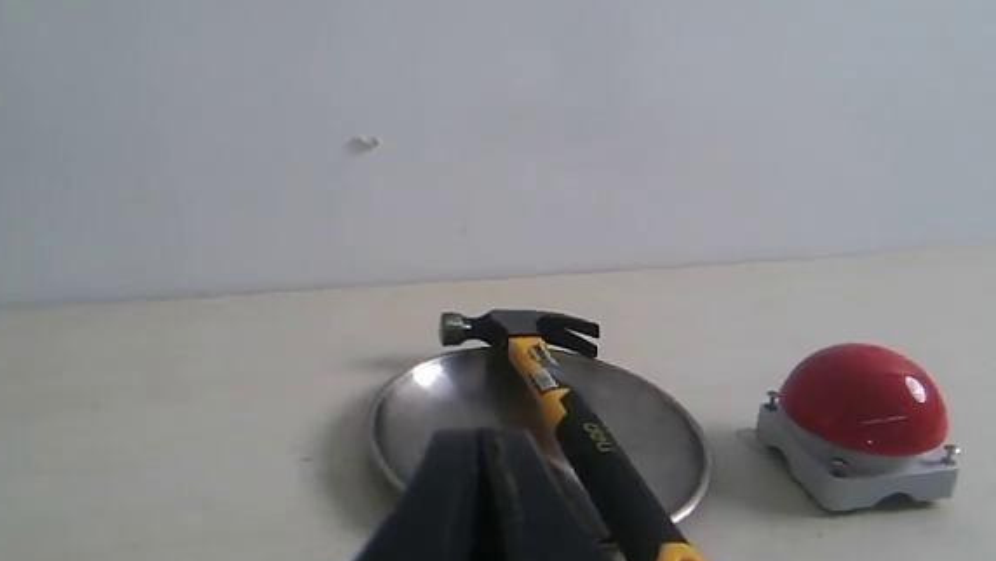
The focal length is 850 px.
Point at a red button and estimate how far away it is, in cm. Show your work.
Pixel: (861, 396)
Endpoints: (858, 450), (873, 346)
Apparent size = √((873 − 858)² + (450 − 346)²) = 105 px
Real size ≈ 6.4 cm
Distance = focal length × real size ÷ apparent size = 850 × 6.4 ÷ 105 = 51.8 cm
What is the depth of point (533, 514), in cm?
9.1
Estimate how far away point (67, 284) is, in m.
0.659
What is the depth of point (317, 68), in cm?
64.6
